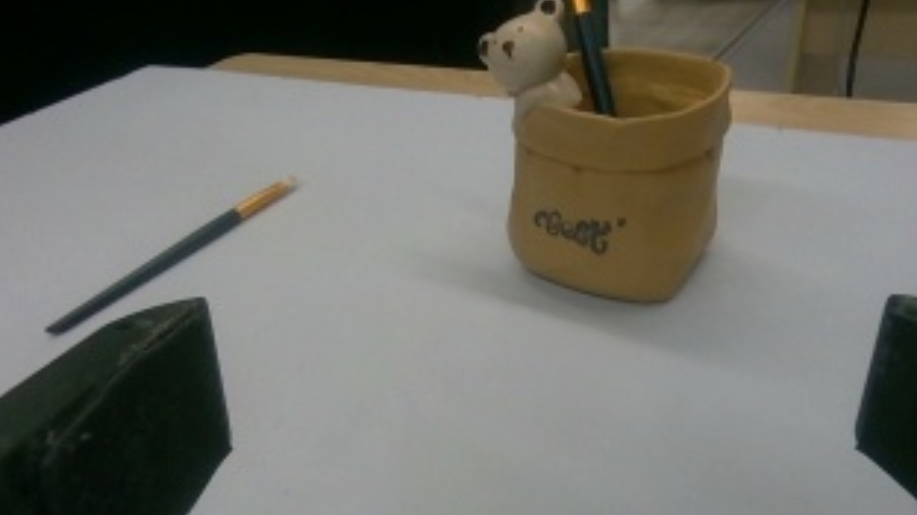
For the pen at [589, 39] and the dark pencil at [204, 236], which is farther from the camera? The dark pencil
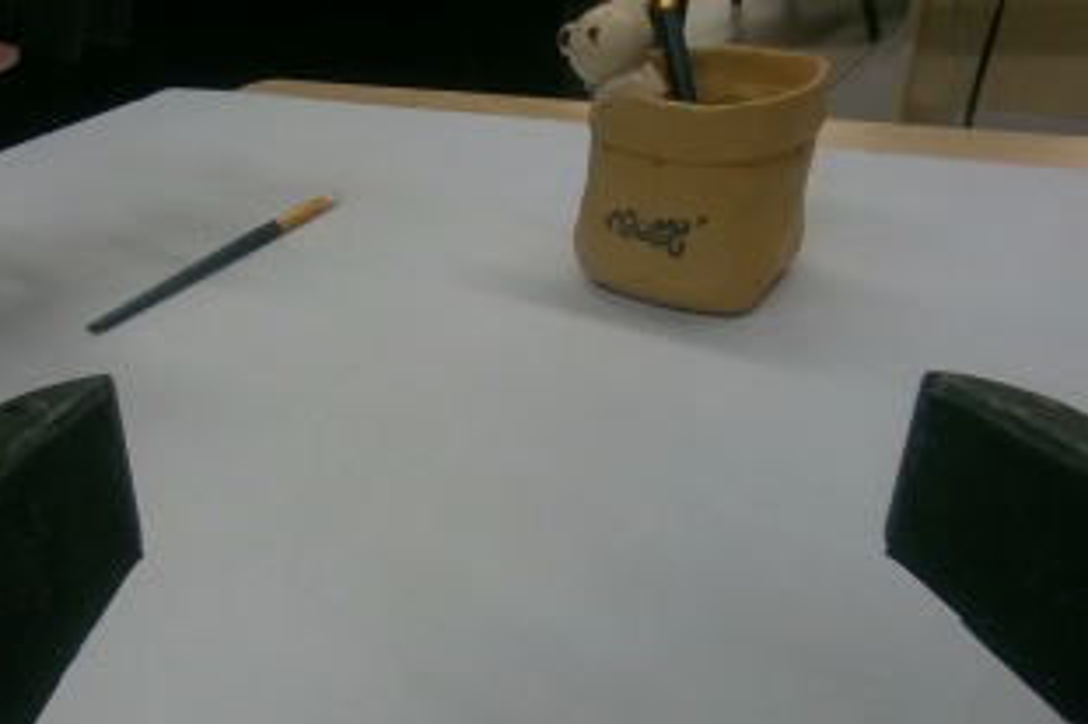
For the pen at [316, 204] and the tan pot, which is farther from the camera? The pen
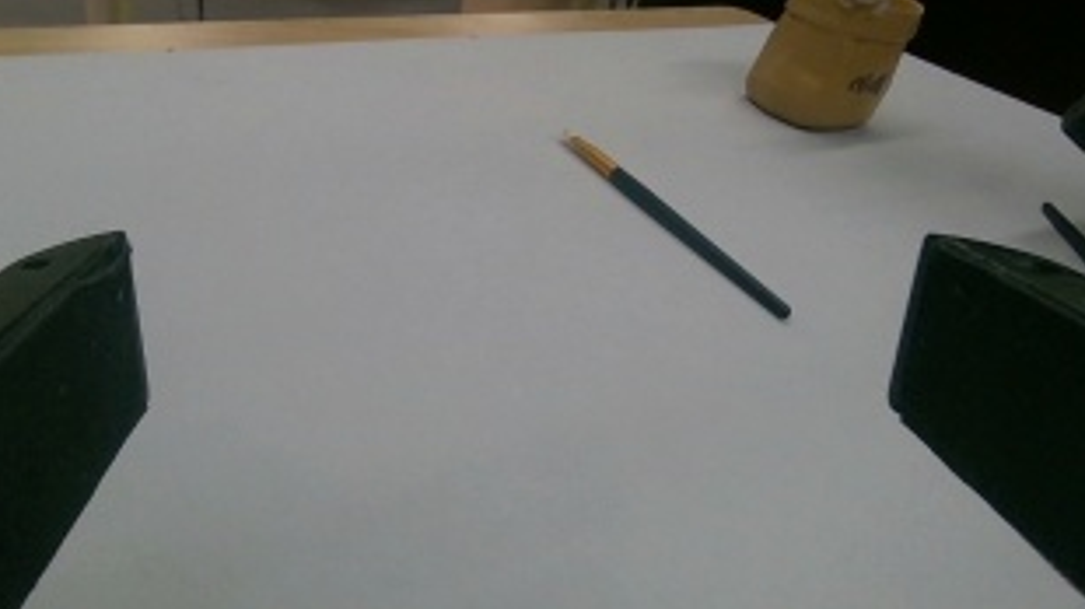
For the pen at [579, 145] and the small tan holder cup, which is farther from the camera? The small tan holder cup
